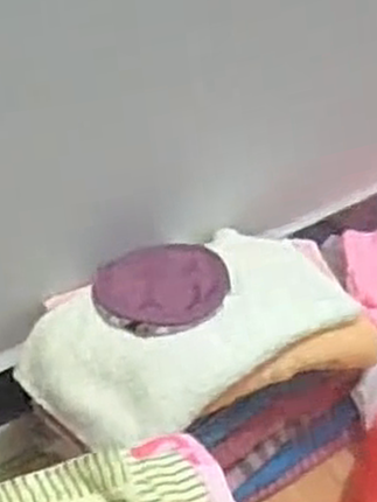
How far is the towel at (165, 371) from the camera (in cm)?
90.9
